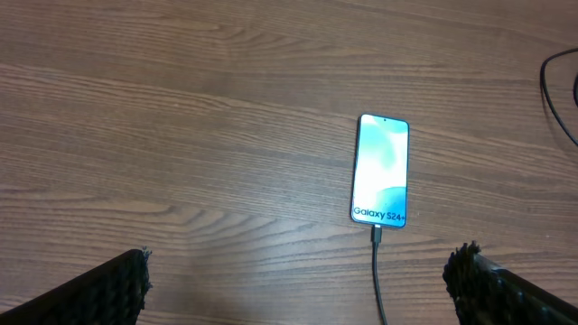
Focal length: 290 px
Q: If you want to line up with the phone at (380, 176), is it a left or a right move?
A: right
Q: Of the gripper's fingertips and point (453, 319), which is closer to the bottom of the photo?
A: point (453, 319)
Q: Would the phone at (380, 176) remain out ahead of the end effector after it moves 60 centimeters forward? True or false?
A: false
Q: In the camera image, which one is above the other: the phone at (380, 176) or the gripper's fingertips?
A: the phone at (380, 176)
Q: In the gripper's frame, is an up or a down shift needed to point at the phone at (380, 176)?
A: down
